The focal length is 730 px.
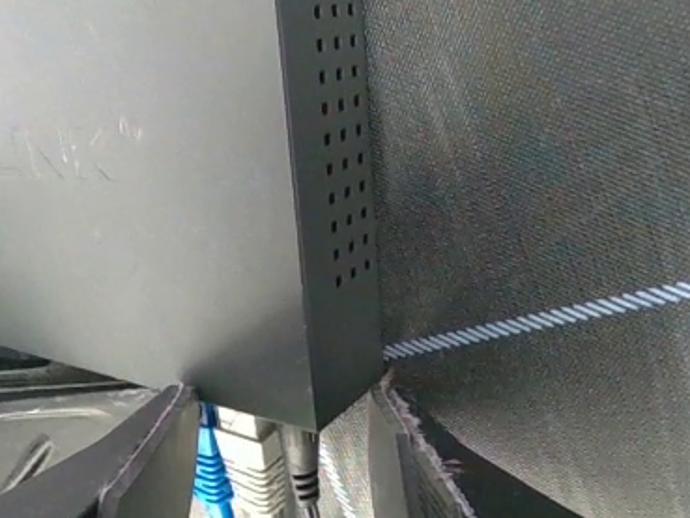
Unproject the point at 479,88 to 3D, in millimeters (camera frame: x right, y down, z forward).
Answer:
(22, -27, 123)

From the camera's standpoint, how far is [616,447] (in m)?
0.129

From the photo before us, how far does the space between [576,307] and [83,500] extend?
0.084 meters

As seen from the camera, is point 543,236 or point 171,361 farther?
point 171,361

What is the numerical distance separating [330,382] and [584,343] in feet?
0.146

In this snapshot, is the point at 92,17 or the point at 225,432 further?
the point at 225,432

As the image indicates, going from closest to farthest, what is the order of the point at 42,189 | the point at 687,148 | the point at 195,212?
the point at 687,148 < the point at 195,212 < the point at 42,189

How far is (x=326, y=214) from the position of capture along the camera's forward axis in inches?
4.94

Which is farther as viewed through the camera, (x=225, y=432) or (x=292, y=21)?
(x=225, y=432)

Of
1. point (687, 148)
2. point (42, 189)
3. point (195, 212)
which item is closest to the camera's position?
point (687, 148)

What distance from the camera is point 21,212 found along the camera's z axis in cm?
15.7

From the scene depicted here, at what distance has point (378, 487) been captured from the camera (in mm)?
142

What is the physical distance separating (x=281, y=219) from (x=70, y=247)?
0.185 ft

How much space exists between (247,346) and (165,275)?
2.2cm

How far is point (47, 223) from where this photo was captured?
0.502 ft

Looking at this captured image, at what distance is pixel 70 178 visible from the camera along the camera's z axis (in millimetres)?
145

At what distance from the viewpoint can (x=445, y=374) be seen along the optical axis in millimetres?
142

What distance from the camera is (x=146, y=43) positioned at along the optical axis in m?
0.124

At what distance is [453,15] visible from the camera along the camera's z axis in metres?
0.122

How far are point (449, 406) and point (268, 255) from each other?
4.9 cm

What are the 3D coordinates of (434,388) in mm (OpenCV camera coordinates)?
(18, 26, 145)

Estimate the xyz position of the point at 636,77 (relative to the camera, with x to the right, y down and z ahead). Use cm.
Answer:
(4.2, -2.6, 11.1)
